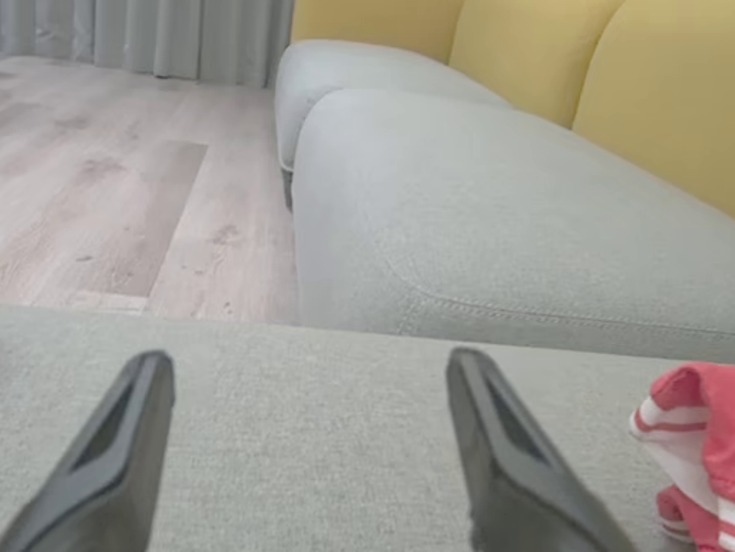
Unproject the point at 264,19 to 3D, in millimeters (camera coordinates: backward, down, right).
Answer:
(-3556, -1286, -522)

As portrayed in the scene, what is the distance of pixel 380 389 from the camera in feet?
1.17

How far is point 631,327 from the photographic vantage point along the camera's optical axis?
0.63m

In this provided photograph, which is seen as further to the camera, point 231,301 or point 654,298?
point 231,301

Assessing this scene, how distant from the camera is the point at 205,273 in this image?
1376 millimetres

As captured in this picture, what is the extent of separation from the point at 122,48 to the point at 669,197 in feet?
10.42

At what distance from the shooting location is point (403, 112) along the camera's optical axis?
4.199 ft

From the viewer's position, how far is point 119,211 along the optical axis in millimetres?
1604

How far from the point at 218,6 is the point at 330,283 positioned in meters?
3.10

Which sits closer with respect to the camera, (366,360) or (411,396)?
(411,396)

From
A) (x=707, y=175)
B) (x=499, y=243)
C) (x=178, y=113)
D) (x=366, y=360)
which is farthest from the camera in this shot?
(x=178, y=113)

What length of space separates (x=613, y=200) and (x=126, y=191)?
1271mm

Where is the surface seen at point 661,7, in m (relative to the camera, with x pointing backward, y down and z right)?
(-1.424, -0.516, 0.564)

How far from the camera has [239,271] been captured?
1406mm

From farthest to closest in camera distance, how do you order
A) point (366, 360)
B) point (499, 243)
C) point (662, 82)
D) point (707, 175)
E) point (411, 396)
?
point (662, 82) > point (707, 175) > point (499, 243) > point (366, 360) > point (411, 396)

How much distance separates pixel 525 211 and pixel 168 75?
3129 millimetres

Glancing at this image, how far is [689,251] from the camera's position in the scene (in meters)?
0.74

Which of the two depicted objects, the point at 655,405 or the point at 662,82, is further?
the point at 662,82

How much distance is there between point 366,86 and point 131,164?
2.514ft

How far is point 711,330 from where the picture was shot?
642 mm

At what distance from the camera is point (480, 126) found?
4.028 ft

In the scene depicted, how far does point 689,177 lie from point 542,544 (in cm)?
125.4

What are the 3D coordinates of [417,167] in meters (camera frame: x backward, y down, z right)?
(-0.904, -0.136, 0.062)
